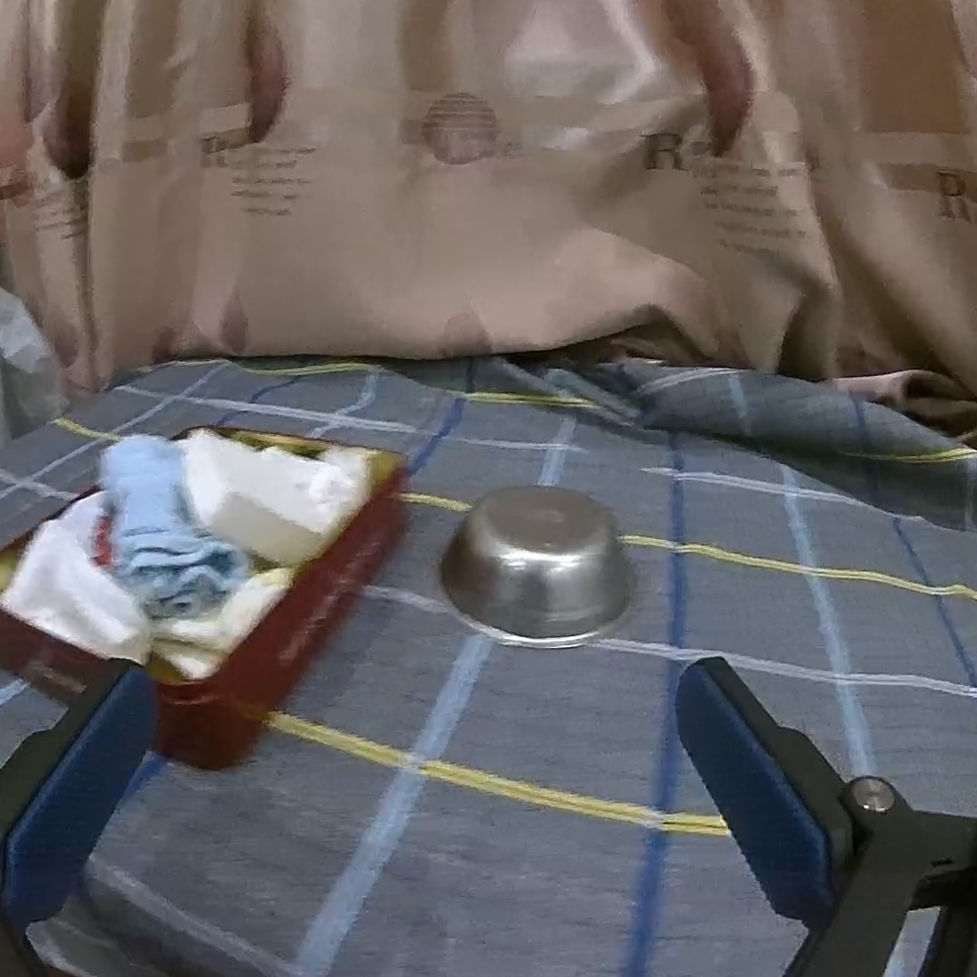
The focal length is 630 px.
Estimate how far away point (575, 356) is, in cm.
61.5
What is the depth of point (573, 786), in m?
0.232
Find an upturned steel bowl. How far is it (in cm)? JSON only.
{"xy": [538, 570], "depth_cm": 32.2}
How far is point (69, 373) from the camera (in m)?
0.772
